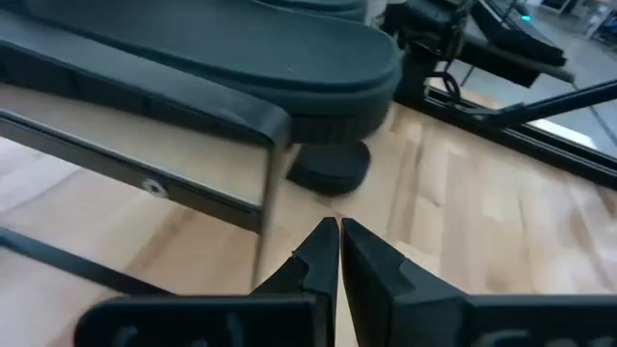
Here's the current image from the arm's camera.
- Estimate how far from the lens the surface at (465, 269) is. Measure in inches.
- About 11.3 inches.
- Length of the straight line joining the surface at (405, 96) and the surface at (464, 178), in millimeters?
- About 172 millimeters.
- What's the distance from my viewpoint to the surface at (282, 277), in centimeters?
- About 6.5 centimeters.
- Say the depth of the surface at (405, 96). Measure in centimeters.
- About 49.3 centimeters.
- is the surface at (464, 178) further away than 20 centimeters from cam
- Yes.
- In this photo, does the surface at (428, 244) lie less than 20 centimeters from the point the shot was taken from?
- No.
